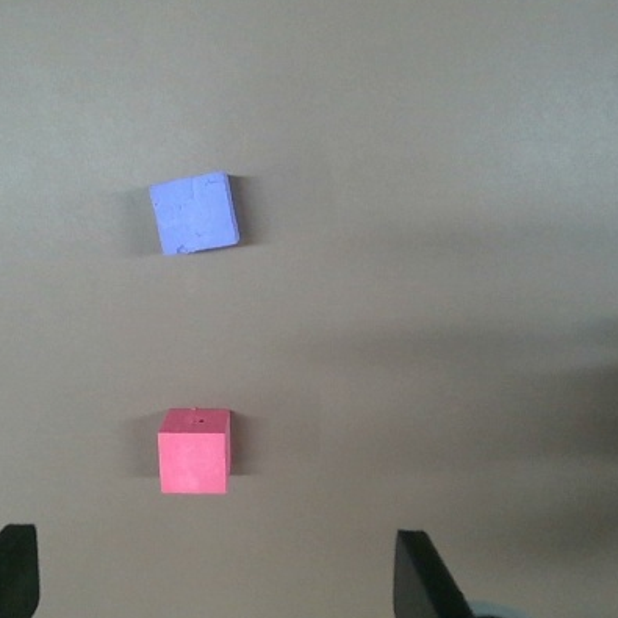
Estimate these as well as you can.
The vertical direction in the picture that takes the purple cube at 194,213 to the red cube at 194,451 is down.
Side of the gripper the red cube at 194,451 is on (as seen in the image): left
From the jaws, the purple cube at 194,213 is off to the left as seen in the photo.
